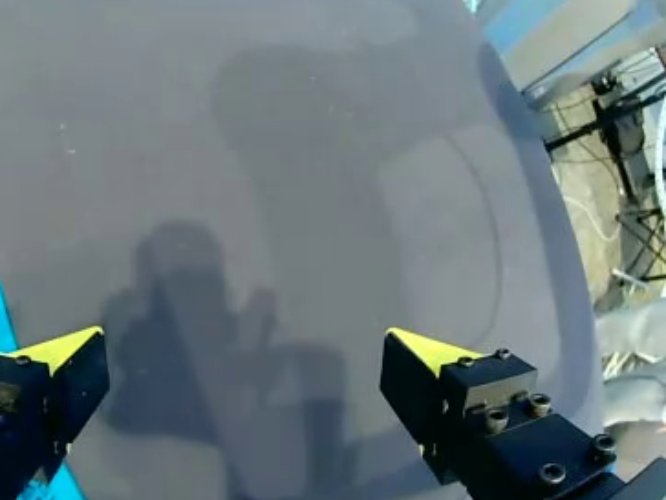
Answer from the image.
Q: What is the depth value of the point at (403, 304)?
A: It's about 36.3 centimeters away.
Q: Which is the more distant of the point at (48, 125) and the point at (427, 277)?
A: Farther: the point at (427, 277)
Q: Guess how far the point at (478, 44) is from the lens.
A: Roughly 45.3 centimeters from the viewpoint.
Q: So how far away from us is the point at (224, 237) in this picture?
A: Maybe 31.1 centimeters.
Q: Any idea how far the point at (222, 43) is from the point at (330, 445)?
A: About 39.7 centimeters, straight-line.
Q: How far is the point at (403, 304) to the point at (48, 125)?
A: Just about 36.9 centimeters.
